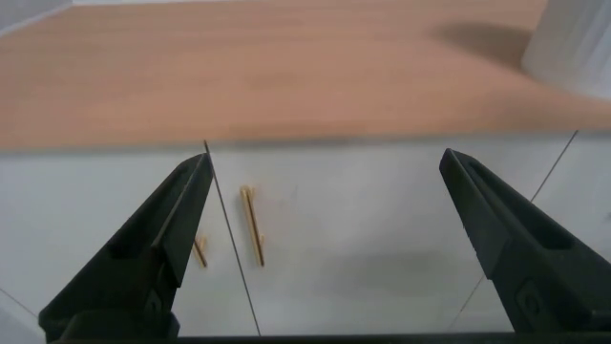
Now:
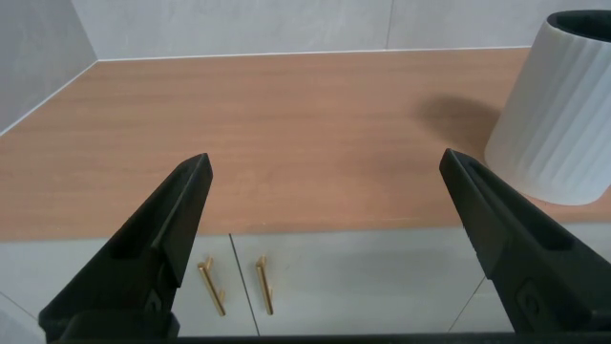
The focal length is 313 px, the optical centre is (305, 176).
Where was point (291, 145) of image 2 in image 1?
[286, 60]
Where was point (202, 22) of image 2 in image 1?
out of view
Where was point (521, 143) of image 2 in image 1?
[581, 26]
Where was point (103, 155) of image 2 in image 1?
[59, 71]
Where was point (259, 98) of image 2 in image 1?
[250, 27]
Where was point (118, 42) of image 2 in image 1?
out of view
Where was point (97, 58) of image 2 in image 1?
[72, 1]
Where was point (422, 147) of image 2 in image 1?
[445, 60]
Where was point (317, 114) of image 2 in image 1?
[317, 37]
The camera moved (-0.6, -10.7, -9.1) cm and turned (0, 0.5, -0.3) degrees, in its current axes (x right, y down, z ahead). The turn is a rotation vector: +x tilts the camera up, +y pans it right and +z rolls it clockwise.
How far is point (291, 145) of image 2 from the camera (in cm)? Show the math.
Match in image 1: (286, 60)
Lens distortion: small
With the camera's turn undone = (286, 60) rotated by (0, -0.5, 0.3) degrees = (284, 60)
Disparity in y = 60 - 145 = -85 px
Pixels from centre = 60 - 176 = -116 px
Depth = (focal length × move down - pixels from centre × move ahead) / disparity = (313 × (-10.7) - (-116) × (-9.1)) / (-85) = (-3349.1 - 1055.6) / (-85) = -4404.7 / (-85) = 51.8 cm
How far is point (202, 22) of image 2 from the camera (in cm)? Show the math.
Match in image 1: out of view, so can't triangulate
Estimated depth ≈ 79.8 cm
